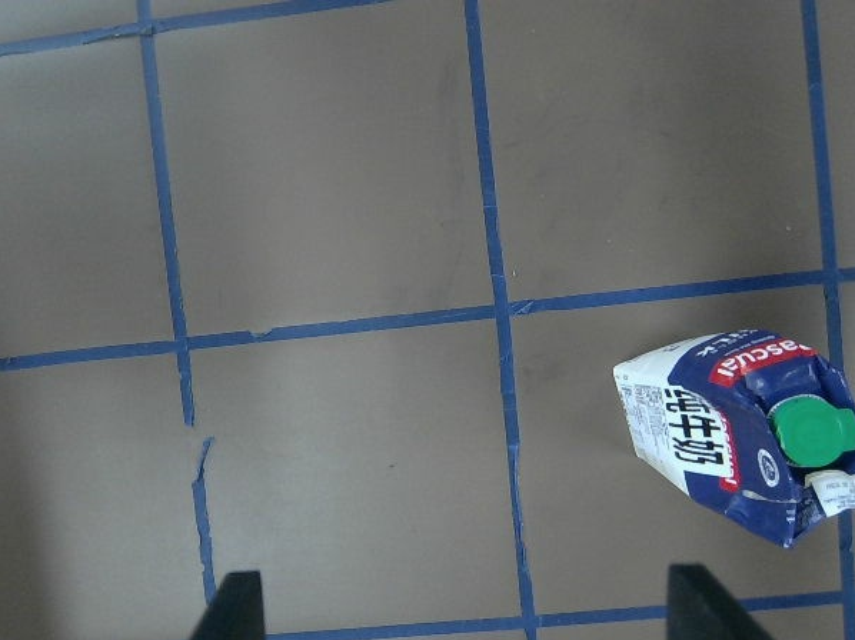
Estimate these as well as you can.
> what's the side-to-side gap from the fingers to the green cap
Right: 16.6 centimetres.
> What up/down adjustment of the end effector, in its own frame, centers it on the green cap?
Up: 0.6 centimetres.
